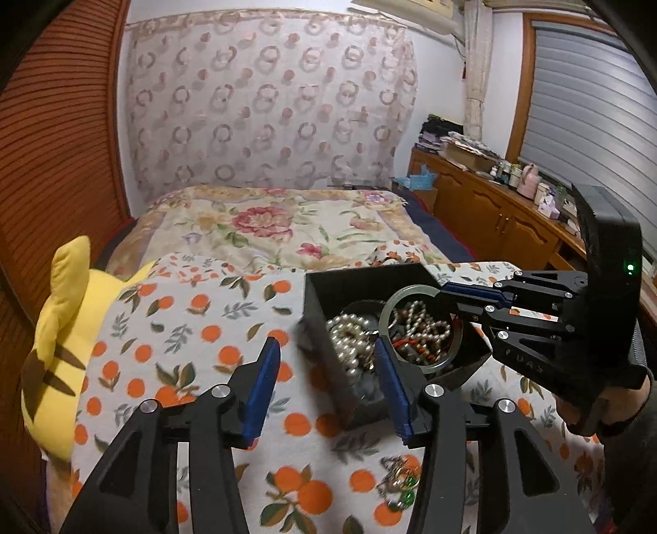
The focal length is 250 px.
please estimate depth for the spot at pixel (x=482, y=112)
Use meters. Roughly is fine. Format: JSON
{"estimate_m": 1.5}
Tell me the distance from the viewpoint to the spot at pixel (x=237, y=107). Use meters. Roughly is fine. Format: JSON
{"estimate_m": 1.4}
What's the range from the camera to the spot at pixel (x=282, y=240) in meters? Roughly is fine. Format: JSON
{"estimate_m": 0.9}
